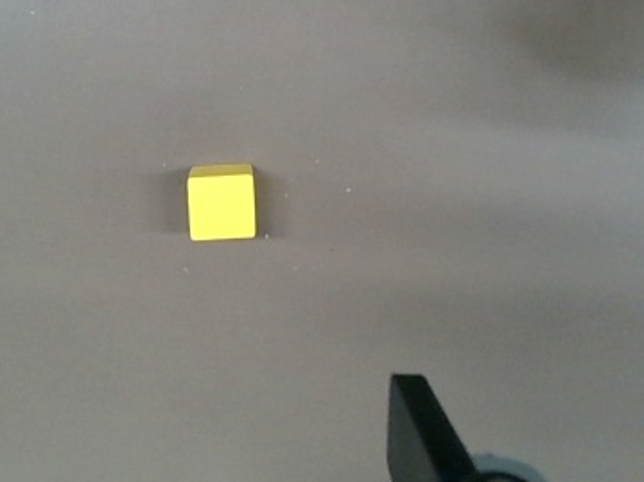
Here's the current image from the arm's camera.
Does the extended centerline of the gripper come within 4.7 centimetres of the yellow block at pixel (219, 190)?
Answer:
Yes
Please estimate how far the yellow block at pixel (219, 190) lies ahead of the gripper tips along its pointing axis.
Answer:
35.9 centimetres
